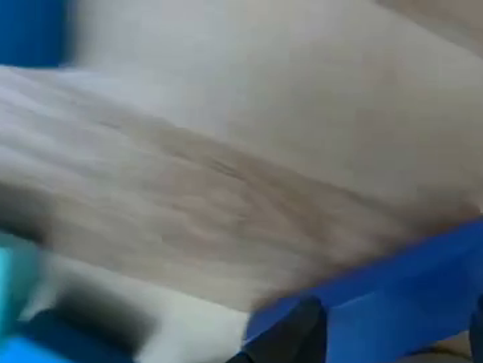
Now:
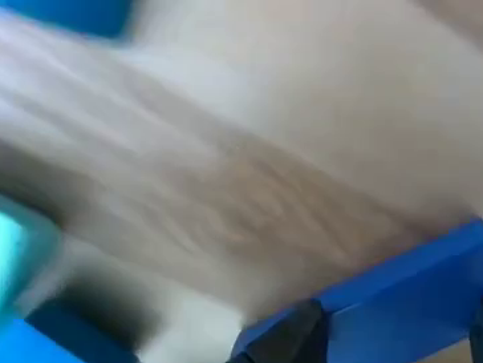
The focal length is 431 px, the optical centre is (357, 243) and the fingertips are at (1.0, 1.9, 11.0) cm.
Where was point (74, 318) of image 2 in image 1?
[70, 329]
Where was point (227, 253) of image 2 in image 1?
[210, 255]
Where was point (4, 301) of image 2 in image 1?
[1, 320]
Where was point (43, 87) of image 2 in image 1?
out of view
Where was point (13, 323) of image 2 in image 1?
[13, 340]
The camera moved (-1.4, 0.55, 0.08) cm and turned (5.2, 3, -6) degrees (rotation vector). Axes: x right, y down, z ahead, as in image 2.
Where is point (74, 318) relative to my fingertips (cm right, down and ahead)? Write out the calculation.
Match in image 1: (70, 329)
Lens distortion: small
Without the rotation = (70, 329) rotated by (-5.2, -3, 6) degrees = (20, 341)
Parallax in x = 20 - 74 = -54 px
Pixels from centre = 20 - 357 = -337 px
Depth = (focal length × move right - pixels from centre × move ahead) / parallax = (431 × (-1.4) - (-337) × 0.08) / (-54) = (-603.4 - (-26.96)) / (-54) = -576.44 / (-54) = 10.7 cm
Right of the camera = (x - centre x) × depth / focal length = (74 - 357) × 10.7 / 431 = -7.0 cm
Down from the camera = (y - centre y) × depth / focal length = (318 - 243) × 10.7 / 431 = 1.9 cm
From the fingertips = (right, down, depth) - fingertips = (-7.0, 1.9, 10.7) - (1.0, 1.9, 11.0) = (-8.0, 0.0, -0.3) cm
Would the fingertips close on that exact spot? no
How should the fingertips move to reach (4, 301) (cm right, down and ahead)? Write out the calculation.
Match in image 1: (1, 320)
Lens distortion: small
Without the rotation = (1, 320) rotated by (-5.2, -3, 6) degrees = (-54, 324)
Parallax in x = -54 - 4 = -58 px
Pixels from centre = -54 - 357 = -411 px
Depth = (focal length × move right - pixels from centre × move ahead) / parallax = (431 × (-1.4) - (-411) × 0.08) / (-58) = (-603.4 - (-32.88)) / (-58) = -570.52 / (-58) = 9.8 cm
Right of the camera ≈ -8.2 cm
Down from the camera ≈ 1.3 cm
From the fingertips = (right, down, depth) - fingertips = (-8.2, 1.3, 9.8) - (1.0, 1.9, 11.0) = (-9.2, -0.6, -1.2) cm
Would the fingertips close on that exact spot? no
